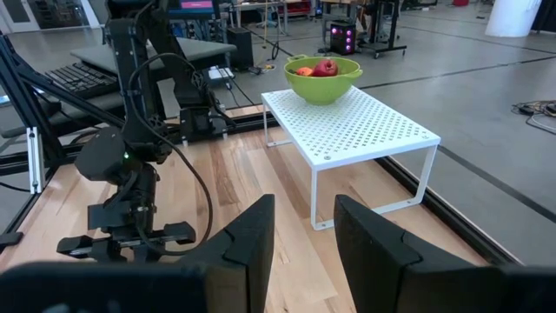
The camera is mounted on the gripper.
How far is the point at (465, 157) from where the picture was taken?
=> about 227.9 cm
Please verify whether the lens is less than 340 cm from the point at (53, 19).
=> no
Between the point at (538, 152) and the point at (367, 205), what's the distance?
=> about 265.0 cm
